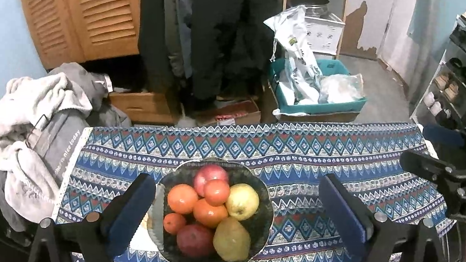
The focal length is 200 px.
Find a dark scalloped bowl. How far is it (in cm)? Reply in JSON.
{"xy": [258, 225], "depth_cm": 32.1}
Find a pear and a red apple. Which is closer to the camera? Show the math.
Pear: pixel (231, 241), depth ≈ 26.9 cm
Red apple: pixel (209, 172), depth ≈ 37.0 cm
Compare the depths: 26.9 < 37.0
Closer: pear
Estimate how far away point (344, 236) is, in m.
0.070
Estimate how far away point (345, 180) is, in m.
0.418
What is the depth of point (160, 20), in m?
0.538
